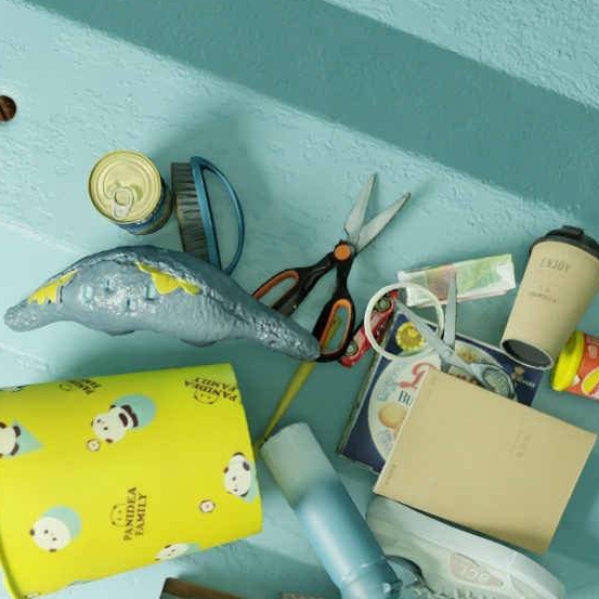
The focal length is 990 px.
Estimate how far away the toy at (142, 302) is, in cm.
105.5
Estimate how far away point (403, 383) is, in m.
1.10
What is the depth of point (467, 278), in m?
1.09
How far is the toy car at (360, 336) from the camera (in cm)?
111.2
